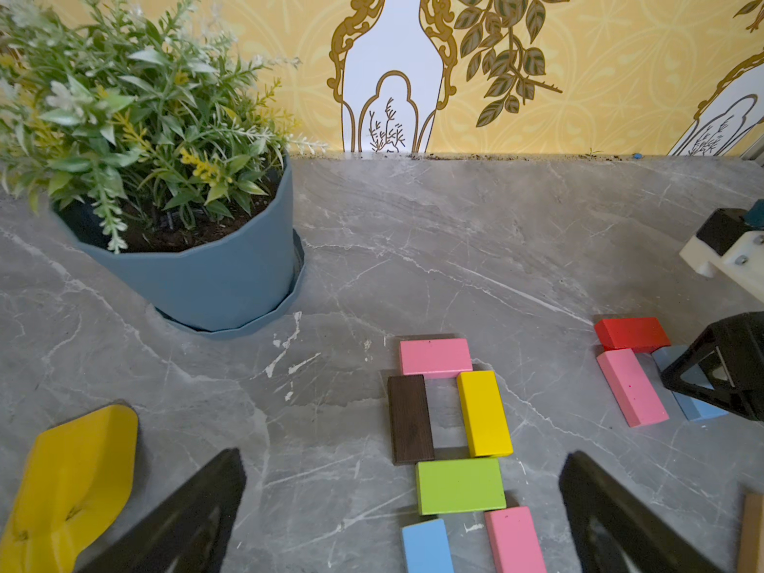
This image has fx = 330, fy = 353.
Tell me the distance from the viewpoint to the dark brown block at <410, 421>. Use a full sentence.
In camera coordinates, the dark brown block at <410, 421> has a depth of 24.8 centimeters.
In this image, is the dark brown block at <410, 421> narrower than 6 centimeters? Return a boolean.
true
